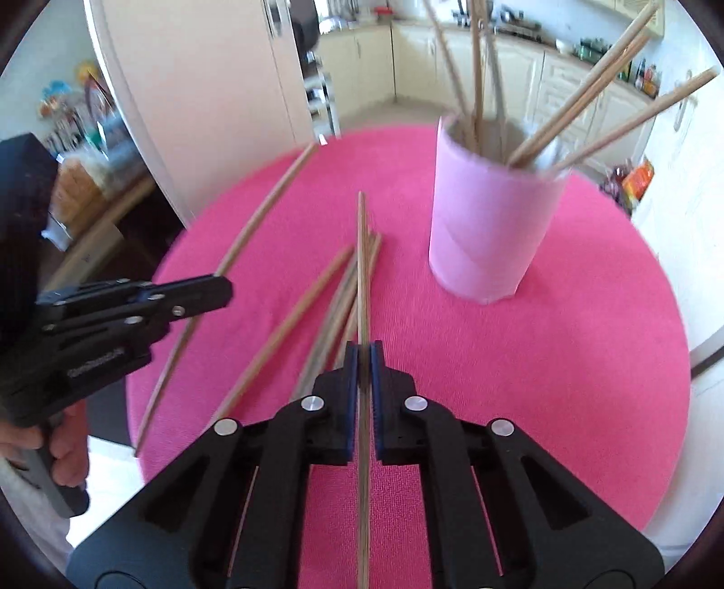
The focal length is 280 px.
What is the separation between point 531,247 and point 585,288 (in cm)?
9.7

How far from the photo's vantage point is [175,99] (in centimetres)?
25.9

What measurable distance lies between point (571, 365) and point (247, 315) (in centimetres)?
25.5

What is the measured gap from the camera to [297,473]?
0.052 m

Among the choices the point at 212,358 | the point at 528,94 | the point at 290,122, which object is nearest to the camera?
the point at 212,358

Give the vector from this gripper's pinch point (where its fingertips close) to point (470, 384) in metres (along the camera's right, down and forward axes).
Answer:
(0.068, 0.032, 0.034)

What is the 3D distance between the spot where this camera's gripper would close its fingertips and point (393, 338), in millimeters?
63

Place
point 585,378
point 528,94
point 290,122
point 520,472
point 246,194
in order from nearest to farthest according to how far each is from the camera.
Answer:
point 520,472 → point 585,378 → point 246,194 → point 290,122 → point 528,94

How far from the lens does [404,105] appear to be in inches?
81.25

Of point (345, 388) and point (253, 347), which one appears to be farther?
point (253, 347)

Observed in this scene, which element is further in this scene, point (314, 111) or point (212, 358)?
point (314, 111)

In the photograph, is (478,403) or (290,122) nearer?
(478,403)

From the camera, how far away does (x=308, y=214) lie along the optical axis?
27.2 centimetres

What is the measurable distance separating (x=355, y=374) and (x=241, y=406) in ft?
0.396

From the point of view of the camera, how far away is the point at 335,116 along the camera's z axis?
90.4 cm

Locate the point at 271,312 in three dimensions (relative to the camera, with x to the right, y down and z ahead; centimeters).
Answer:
(-7.2, 2.6, 21.1)

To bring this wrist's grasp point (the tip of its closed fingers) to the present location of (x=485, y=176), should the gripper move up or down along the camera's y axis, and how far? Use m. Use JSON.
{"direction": "up", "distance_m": 0.088}

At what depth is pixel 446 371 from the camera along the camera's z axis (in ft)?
0.561

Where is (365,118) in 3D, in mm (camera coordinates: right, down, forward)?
(17, -1283, 1973)

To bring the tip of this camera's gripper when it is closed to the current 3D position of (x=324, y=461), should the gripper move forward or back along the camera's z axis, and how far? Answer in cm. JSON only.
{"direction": "back", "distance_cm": 6.3}

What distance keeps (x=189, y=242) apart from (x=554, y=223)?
0.397 meters

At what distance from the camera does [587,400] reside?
139 millimetres

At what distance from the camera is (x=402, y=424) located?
7.3 cm

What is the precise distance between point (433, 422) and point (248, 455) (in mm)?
53

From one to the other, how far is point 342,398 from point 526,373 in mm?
143

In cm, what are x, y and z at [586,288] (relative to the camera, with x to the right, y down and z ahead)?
(19.7, 0.9, 19.0)

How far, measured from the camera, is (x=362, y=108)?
1.900 metres
